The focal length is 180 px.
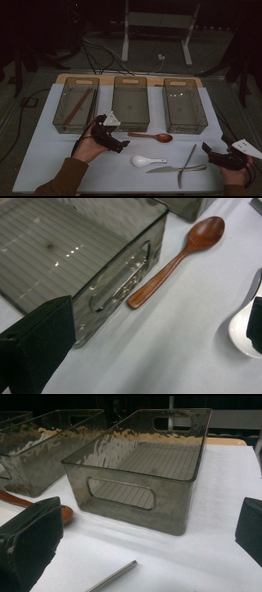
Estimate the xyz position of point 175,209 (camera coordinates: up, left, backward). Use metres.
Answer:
(0.132, -0.068, -0.265)

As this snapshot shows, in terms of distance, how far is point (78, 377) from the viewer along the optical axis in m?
0.170

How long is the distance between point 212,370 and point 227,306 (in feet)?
0.250

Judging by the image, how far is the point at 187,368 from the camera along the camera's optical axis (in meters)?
0.169

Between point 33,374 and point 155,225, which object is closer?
point 33,374

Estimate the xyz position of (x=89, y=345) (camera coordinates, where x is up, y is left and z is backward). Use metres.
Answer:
(-0.050, 0.041, -0.183)

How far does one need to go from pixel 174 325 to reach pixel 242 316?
75 mm

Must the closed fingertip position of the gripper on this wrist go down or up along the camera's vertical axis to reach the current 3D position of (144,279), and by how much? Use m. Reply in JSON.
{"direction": "up", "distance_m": 0.027}

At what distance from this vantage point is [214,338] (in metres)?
0.182

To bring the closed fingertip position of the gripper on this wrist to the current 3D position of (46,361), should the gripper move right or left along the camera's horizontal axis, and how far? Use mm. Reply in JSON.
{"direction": "left", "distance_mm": 50}

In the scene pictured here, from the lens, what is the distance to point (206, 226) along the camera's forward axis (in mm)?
239

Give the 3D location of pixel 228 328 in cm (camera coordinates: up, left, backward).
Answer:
(-3.3, -10.0, -17.5)

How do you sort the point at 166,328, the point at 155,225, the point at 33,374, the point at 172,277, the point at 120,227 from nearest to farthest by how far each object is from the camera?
1. the point at 33,374
2. the point at 155,225
3. the point at 166,328
4. the point at 172,277
5. the point at 120,227

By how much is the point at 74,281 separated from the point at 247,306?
0.202 metres

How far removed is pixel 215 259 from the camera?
23.2 centimetres

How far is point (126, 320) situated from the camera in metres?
0.195

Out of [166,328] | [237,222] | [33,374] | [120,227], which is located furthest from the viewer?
[237,222]

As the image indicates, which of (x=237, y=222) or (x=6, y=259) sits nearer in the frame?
(x=6, y=259)

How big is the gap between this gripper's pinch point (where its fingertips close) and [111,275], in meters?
0.056

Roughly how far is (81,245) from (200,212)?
0.597ft

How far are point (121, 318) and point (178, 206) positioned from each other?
0.188 m

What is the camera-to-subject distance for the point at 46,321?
0.069 metres

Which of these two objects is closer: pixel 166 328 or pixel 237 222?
pixel 166 328

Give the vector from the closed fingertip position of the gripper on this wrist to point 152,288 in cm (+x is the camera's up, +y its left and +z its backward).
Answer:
(1.6, -0.6, -9.4)

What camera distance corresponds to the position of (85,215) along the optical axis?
0.900ft

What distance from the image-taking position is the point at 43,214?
278 mm

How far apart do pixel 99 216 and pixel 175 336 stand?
0.195 metres
